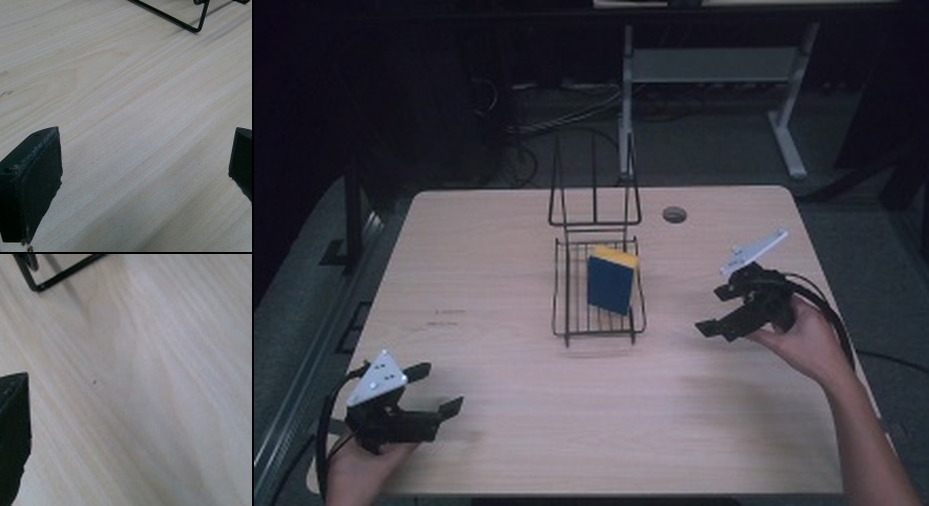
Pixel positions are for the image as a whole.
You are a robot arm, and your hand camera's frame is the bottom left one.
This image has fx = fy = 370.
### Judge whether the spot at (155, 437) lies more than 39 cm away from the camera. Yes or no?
no

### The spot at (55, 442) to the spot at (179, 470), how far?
about 6.2 cm

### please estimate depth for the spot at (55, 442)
about 18.3 cm

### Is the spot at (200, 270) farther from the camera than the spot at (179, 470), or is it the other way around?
the spot at (200, 270)

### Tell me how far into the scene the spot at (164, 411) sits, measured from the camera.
about 18.7 cm

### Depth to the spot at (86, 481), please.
about 17.7 cm

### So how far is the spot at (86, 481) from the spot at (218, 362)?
about 9.0 cm

